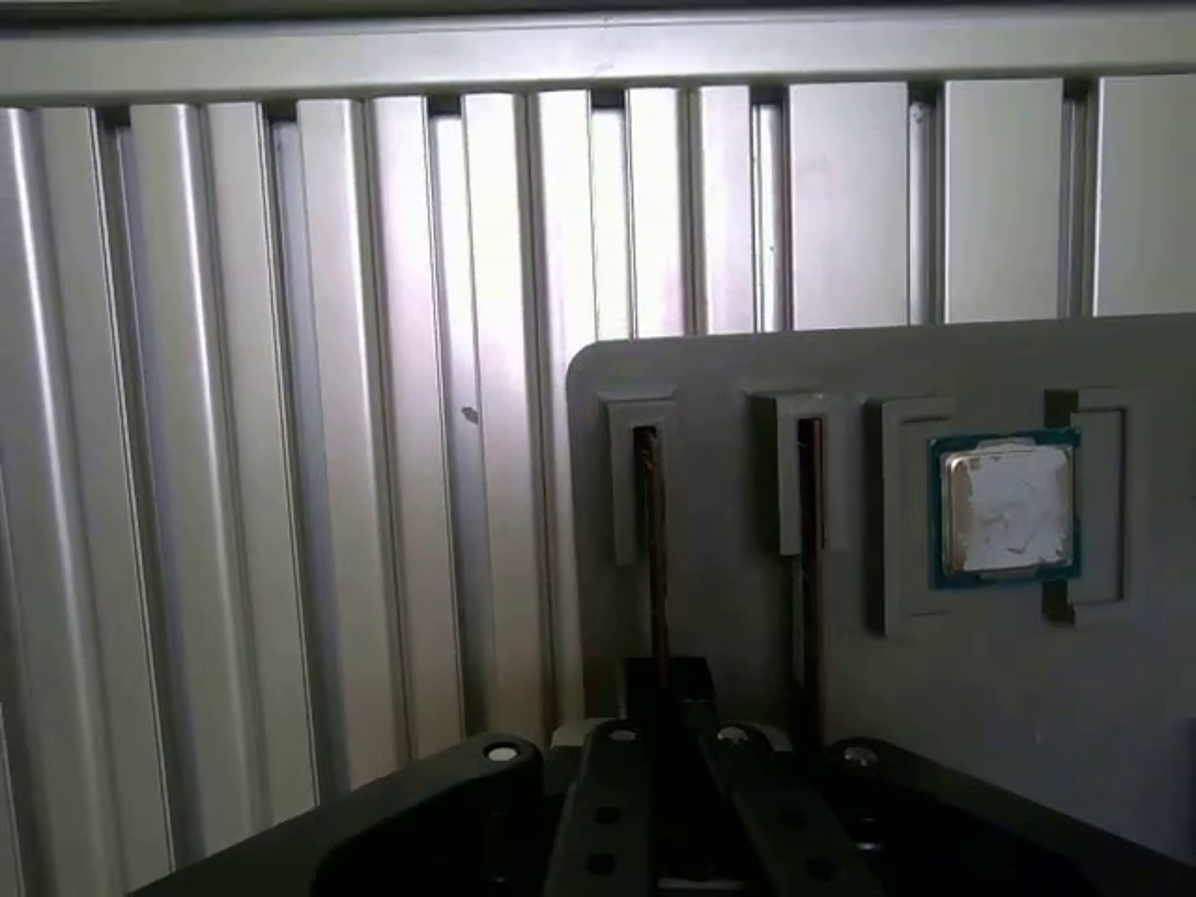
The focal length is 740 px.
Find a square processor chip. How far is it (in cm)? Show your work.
Location: (1002, 490)
Edges: (1003, 435), (1007, 581)
Apparent span = √((1007 - 1003)² + (581 - 435)²) = 146 px
Real span ≈ 3.5 cm
Distance from the camera = focal length × real span / apparent span = 740 × 3.5 / 146 = 17.7 cm
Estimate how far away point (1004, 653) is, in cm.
18.8
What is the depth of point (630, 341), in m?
0.18
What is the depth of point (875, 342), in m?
0.18
